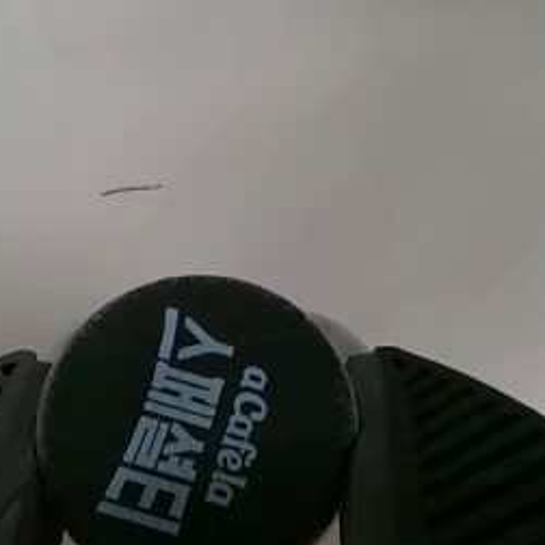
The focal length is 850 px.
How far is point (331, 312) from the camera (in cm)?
31.9
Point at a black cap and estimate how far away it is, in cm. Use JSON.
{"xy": [197, 429], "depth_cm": 10.6}
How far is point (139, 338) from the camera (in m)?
0.112
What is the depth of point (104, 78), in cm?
34.0
